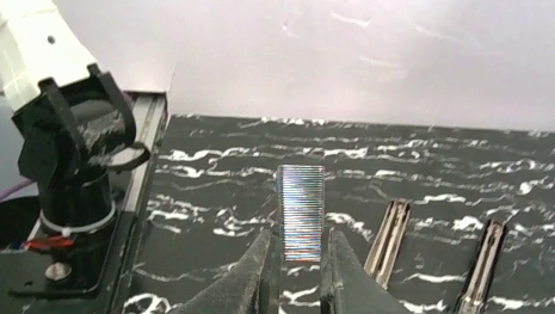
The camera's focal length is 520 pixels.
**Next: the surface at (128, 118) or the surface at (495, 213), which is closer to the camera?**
the surface at (128, 118)

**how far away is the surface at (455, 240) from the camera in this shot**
541 mm

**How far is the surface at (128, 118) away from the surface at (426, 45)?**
487 mm

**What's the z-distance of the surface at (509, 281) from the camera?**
489 mm

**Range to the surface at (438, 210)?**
592 mm

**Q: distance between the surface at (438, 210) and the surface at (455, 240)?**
58 mm

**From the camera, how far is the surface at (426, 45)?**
774 mm

